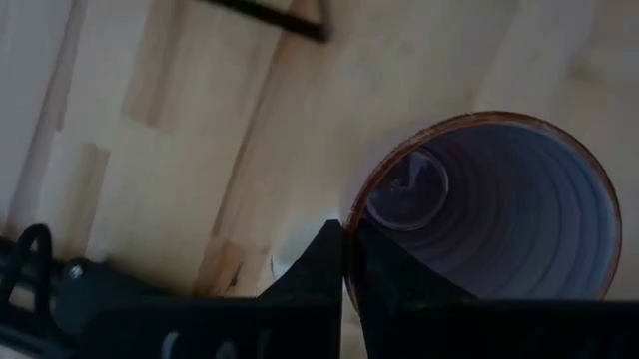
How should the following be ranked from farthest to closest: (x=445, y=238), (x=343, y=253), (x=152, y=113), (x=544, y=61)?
(x=152, y=113)
(x=544, y=61)
(x=445, y=238)
(x=343, y=253)

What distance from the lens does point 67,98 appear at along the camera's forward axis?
0.237 metres

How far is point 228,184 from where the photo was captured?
24.0cm

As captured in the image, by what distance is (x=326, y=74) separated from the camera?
0.222 meters

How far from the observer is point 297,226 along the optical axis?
9.61 inches

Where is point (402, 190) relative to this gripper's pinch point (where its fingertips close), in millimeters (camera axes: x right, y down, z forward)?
(32, -14, 58)

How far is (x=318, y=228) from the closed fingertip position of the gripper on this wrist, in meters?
0.137

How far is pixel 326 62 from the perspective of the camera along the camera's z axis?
22.1 cm

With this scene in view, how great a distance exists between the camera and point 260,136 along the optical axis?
0.232m

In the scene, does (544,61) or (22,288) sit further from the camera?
(22,288)

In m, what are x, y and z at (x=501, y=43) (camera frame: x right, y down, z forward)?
(0.118, -0.091, 0.211)

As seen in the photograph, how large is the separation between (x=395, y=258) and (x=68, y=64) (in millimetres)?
276

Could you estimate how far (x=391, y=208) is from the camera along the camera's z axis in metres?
0.168

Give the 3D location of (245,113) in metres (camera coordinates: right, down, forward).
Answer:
(-0.055, -0.049, 0.230)

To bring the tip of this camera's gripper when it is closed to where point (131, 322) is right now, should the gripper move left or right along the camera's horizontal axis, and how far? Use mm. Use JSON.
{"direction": "left", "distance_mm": 30}

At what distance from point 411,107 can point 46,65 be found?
0.873 feet

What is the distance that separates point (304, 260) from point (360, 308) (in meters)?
0.026

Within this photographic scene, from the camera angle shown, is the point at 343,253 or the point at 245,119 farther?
the point at 245,119

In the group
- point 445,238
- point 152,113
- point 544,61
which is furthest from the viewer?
point 152,113

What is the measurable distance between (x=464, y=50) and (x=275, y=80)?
0.424 feet

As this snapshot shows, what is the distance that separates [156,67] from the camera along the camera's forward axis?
22.9 centimetres

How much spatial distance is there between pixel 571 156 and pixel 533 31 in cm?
14.8

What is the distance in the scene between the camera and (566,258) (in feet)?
0.385

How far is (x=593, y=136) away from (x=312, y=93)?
0.194 metres

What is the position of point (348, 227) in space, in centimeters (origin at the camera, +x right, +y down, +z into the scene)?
(0.8, 1.4, 9.7)

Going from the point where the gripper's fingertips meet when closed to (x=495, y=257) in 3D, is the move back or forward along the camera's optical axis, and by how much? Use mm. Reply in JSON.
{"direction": "forward", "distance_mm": 28}
